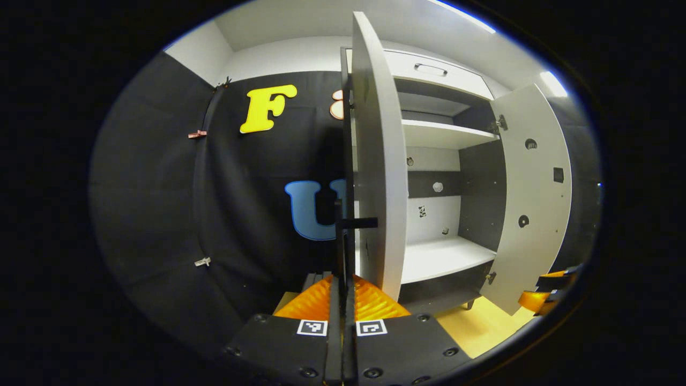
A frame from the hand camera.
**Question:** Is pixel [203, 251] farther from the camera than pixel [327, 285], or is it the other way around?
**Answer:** Pixel [203, 251]

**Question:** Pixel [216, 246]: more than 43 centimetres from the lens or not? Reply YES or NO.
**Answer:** YES

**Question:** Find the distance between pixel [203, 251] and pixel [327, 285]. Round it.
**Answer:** 78 centimetres

